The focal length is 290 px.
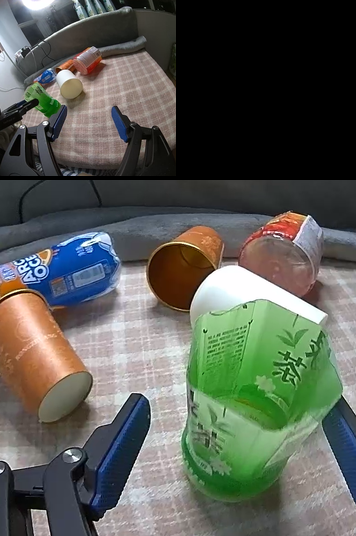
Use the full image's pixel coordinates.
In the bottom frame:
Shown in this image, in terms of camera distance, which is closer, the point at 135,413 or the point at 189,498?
the point at 135,413

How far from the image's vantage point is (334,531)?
15.4 cm

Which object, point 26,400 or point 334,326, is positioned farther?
point 334,326

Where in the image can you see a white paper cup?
(242, 298)

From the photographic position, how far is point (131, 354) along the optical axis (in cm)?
25.5

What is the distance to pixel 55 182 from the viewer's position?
28.4 cm

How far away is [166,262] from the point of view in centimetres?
29.3

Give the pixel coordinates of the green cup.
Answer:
[258, 408]

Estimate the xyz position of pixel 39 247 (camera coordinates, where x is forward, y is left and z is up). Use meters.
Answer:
(0.304, 0.176, 0.125)

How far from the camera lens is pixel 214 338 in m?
0.119

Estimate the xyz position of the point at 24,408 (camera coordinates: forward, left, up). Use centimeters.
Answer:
(21.3, 12.9, -4.4)

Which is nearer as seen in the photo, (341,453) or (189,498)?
(341,453)

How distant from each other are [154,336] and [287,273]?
14.5 centimetres

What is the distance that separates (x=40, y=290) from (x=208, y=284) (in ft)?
0.494

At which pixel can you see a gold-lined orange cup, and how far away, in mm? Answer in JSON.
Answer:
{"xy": [186, 266], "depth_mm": 318}

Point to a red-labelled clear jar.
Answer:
(284, 252)

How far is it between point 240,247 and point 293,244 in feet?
0.359

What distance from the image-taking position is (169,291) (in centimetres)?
29.7

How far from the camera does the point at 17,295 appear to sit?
0.644 ft

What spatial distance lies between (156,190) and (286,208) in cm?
19.3

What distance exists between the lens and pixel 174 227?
31.6 centimetres

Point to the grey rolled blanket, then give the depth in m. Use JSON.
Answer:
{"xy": [149, 224], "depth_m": 0.313}

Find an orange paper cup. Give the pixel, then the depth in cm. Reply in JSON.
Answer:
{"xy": [32, 350], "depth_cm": 18.0}
